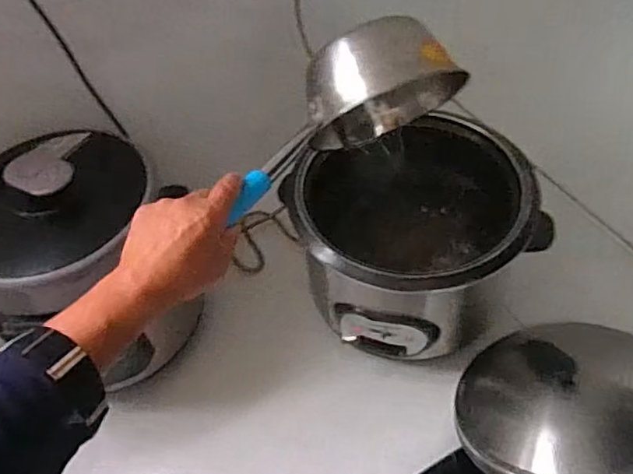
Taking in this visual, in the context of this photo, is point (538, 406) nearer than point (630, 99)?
Yes

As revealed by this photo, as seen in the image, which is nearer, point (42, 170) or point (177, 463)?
point (42, 170)

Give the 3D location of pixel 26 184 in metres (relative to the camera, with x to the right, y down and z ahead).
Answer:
(-0.327, -0.060, 0.628)

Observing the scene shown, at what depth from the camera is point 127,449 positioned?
73.5 centimetres

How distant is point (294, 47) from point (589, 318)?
0.634 metres

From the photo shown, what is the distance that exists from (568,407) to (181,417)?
0.493 meters

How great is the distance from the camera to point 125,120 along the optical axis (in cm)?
80.7

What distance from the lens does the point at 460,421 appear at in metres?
0.737

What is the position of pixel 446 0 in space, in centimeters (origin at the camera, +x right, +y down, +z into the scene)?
(22.4, -40.8, 96.4)

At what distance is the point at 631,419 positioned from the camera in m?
0.640

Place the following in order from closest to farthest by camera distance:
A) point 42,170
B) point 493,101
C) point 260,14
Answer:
point 42,170, point 260,14, point 493,101

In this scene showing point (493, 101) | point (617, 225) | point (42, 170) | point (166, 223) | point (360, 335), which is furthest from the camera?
point (493, 101)

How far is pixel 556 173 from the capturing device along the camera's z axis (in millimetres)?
947

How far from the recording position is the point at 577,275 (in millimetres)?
926

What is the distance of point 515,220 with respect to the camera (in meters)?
0.662

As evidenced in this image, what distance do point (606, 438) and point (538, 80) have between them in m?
0.560

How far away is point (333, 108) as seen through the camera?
0.545 metres

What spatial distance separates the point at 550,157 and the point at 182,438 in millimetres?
723

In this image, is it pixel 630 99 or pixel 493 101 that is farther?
pixel 493 101

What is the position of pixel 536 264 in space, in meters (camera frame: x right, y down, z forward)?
(0.367, 0.045, 0.950)

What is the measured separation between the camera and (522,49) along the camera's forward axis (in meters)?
0.932

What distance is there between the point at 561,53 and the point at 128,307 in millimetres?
783

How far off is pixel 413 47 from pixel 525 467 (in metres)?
0.511
